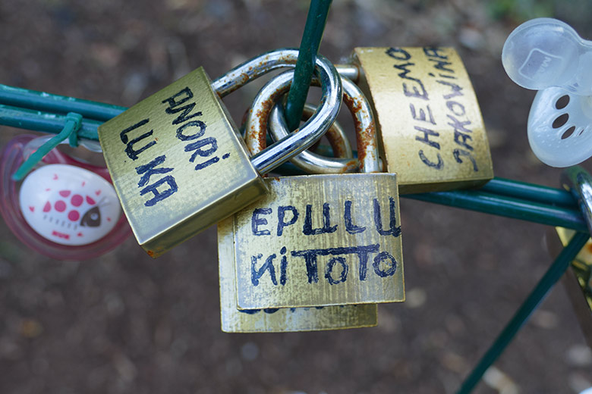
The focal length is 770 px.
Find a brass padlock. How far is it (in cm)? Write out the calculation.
Location: (199, 151)
Edges: (121, 201), (333, 67)
Apparent span = √((333 − 121)² + (201 − 67)²) = 251 px
Real span ≈ 7.2 cm
Distance = focal length × real span / apparent span = 770 × 7.2 / 251 = 22.1 cm
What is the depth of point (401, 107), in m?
0.245
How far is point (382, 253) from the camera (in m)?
0.228
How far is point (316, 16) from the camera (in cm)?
20.0
